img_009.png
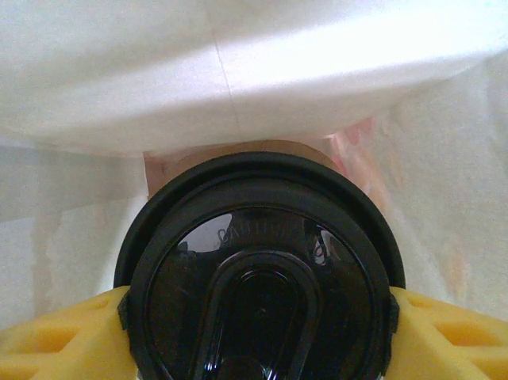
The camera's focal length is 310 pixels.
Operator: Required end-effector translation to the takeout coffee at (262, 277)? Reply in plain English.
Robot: Along the gripper's own axes, the takeout coffee at (262, 277) is offset from the fingertips by 0.1 centimetres right, 1.5 centimetres up and 0.5 centimetres back.
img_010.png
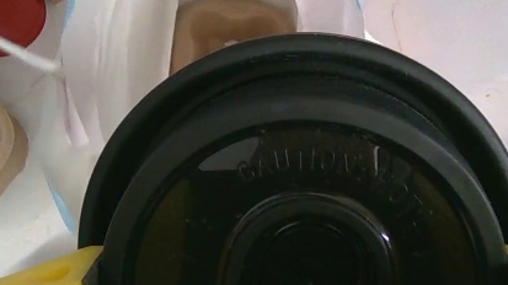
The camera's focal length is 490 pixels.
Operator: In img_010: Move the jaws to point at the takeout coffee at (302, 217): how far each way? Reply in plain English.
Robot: The sideways and vertical offset from the gripper's axis to the takeout coffee at (302, 217) is 0.1 centimetres left and 1.7 centimetres up.
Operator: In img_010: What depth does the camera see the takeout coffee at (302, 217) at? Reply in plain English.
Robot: The picture puts the takeout coffee at (302, 217) at a depth of 8.3 centimetres.
